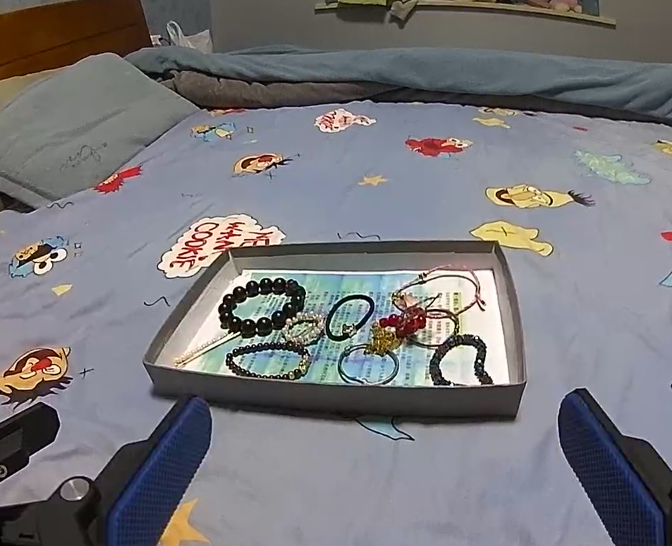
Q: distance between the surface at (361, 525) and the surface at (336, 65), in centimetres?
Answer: ~120.9 cm
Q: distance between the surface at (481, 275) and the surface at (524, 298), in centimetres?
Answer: ~5.2 cm
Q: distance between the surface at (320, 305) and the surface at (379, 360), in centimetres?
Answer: ~9.7 cm
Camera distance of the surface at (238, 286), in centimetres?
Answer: 44.2 cm or so.
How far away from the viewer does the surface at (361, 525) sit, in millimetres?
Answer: About 220 mm from the camera.
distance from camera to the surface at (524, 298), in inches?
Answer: Looks like 15.0 in.
